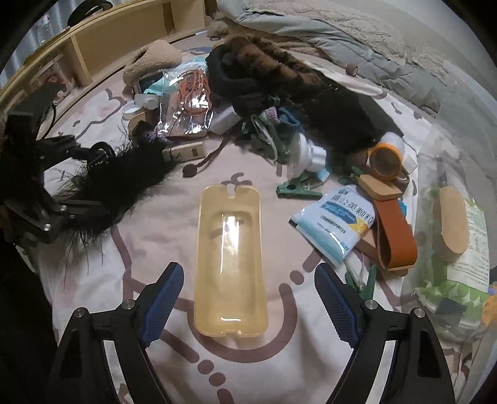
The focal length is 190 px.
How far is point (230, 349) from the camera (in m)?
0.130
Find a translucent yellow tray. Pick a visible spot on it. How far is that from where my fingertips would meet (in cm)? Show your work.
Where the fingertips would meet: pixel (252, 267), depth ≈ 12.9 cm
Translucent yellow tray: pixel (231, 260), depth ≈ 17.1 cm
Forward = object depth - fingertip depth = 17.1 - 12.9 = 4.2 cm
Right of the fingertips ≈ -1.8 cm
Down from the fingertips ≈ 0.5 cm
Total distance = √(forward² + right² + down²) = √(4.2² + (-1.8)² + 0.5²) = 4.6 cm
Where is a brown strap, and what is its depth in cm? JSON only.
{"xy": [394, 245], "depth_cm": 13.9}
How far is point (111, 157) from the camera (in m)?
0.165
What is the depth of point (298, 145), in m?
0.185
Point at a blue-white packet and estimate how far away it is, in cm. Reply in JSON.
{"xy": [335, 224], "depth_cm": 17.3}
